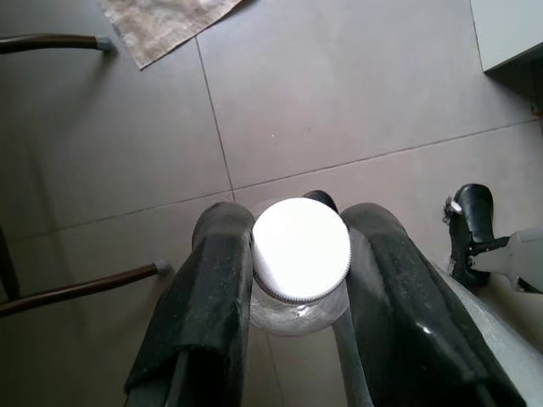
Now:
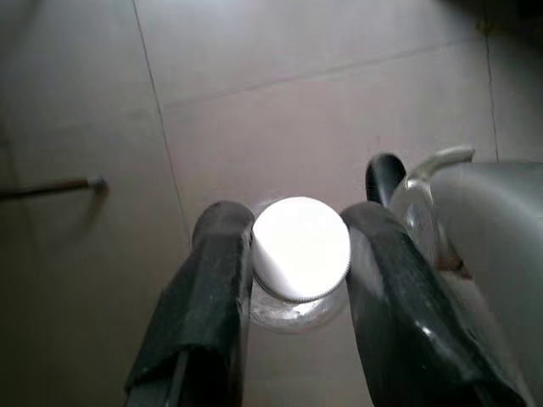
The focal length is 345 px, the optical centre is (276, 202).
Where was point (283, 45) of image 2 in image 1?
[359, 127]
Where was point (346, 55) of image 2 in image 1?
[418, 135]
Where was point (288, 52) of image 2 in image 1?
[364, 134]
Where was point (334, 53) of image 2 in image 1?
[407, 134]
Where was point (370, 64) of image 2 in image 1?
[440, 143]
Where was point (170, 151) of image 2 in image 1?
hidden
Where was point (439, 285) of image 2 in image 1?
on the gripper
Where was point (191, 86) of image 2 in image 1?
[267, 167]
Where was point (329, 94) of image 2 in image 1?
[404, 171]
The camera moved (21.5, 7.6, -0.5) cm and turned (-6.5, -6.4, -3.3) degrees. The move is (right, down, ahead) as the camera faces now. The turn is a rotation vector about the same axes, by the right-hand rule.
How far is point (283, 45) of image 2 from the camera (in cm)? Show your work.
In image 1: (359, 127)
Lens distortion: small
Corrected for the turn = (359, 127) rotated by (6.5, 6.4, 3.3) degrees = (410, 88)
Parallax in x = 410 - 283 = 127 px
Pixels from centre = 410 - 276 = 134 px
Depth = (focal length * move right - pixels from centre * move ahead) / parallax = (345 * 21.5 - 134 * (-0.5)) / 127 = (7417.5 - (-67)) / 127 = 7484.5 / 127 = 58.9 cm
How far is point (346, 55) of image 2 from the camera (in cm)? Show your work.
In image 1: (418, 135)
Lens distortion: small
Corrected for the turn = (418, 135) rotated by (6.5, 6.4, 3.3) degrees = (476, 98)
Parallax in x = 476 - 346 = 130 px
Pixels from centre = 476 - 276 = 200 px
Depth = (focal length * move right - pixels from centre * move ahead) / parallax = (345 * 21.5 - 200 * (-0.5)) / 130 = (7417.5 - (-100)) / 130 = 7517.5 / 130 = 57.8 cm
